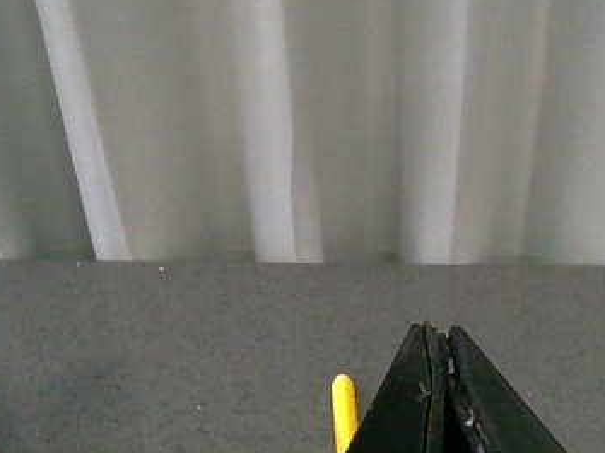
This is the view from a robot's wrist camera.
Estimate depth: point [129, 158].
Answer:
60.9 cm
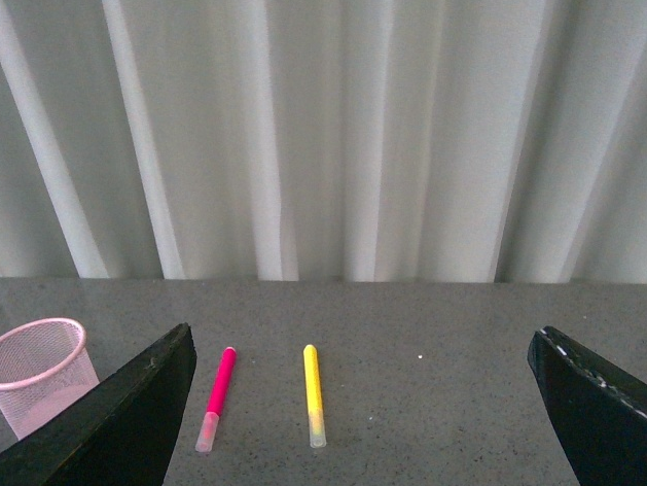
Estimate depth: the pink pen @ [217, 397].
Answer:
43.3 cm
